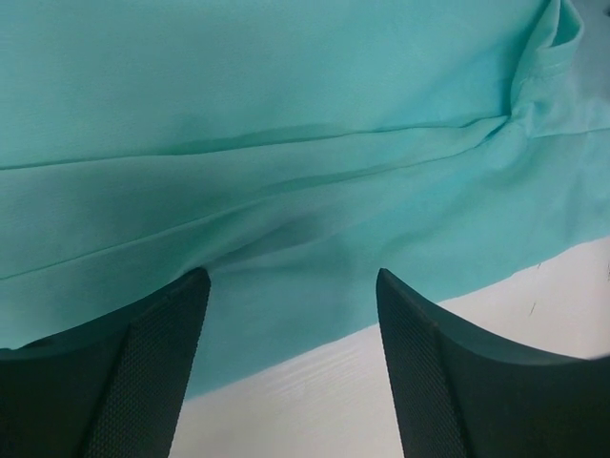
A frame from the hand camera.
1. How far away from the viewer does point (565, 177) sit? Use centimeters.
Its depth is about 26.1 cm.
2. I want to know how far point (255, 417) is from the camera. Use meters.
Maybe 0.182 m.
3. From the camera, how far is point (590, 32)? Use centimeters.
I'd say 24.6 cm.
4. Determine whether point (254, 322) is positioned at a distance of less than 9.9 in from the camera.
yes
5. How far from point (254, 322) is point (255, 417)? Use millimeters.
~52 mm
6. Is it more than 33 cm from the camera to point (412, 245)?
no
